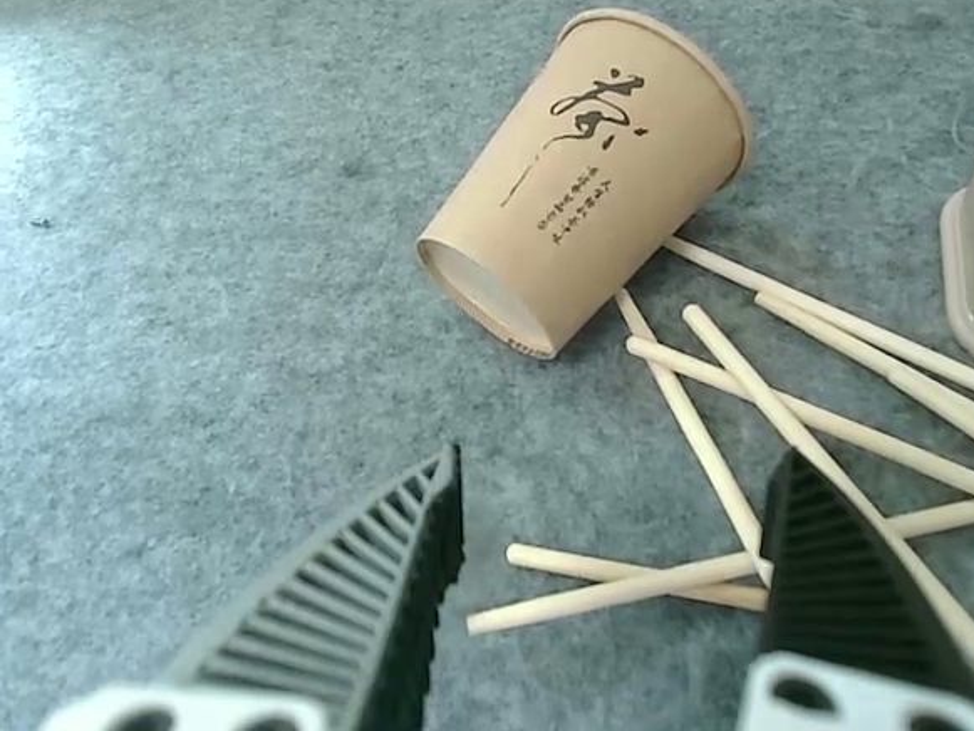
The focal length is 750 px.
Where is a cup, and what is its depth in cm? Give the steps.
Pixel: (587, 178)
Edge pixels: (453, 298), (700, 49)
Span in the image = √((700 − 453)² + (298 − 49)²) = 351 px
True span ≈ 9.6 cm
Distance = focal length × true span ÷ span in the image = 750 × 9.6 ÷ 351 = 20.5 cm
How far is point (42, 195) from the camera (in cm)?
29.6
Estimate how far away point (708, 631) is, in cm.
17.9
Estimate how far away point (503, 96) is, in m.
0.29
